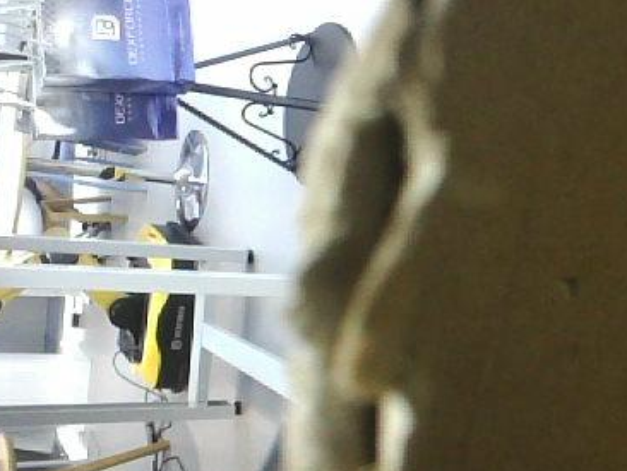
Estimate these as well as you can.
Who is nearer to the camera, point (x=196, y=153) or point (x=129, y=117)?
point (x=129, y=117)
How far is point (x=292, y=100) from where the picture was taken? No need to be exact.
2.5 meters
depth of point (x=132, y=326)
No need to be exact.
3.6 meters
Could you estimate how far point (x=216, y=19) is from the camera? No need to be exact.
3.3 meters
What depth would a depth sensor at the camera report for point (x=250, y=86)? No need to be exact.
2.8 meters
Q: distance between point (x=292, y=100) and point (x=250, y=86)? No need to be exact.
0.3 meters
